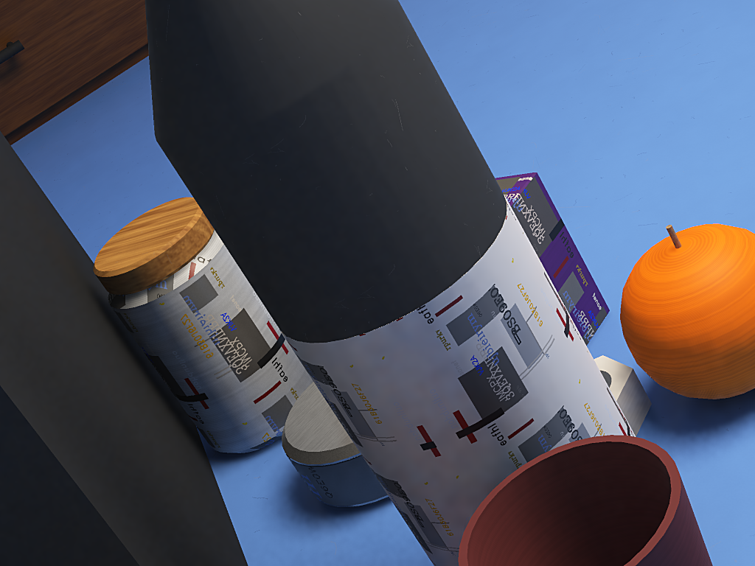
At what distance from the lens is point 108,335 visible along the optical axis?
2.309 ft

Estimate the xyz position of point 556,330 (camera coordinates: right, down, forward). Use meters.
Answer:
(0.060, 0.016, 0.488)

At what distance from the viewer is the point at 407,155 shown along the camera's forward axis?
1.448ft

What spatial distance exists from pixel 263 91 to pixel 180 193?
2.466 ft

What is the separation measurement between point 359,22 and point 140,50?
3.940 ft

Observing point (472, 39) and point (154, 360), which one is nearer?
point (154, 360)

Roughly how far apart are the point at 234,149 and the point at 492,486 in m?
0.144

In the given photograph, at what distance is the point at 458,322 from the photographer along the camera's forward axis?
18.13 inches

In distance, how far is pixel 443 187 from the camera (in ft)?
1.478

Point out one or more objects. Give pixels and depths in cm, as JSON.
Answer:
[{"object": "jar", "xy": [202, 326], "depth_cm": 72.3}]

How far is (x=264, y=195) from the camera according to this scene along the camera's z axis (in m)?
0.438

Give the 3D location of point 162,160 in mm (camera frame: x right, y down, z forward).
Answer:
(-185, -106, 1261)

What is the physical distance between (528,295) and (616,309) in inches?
9.25

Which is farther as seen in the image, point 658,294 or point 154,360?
point 154,360

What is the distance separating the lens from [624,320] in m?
0.596

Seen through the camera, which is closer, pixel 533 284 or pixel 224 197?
pixel 224 197

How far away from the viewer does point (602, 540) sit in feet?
1.570

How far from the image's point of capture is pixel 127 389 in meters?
0.658
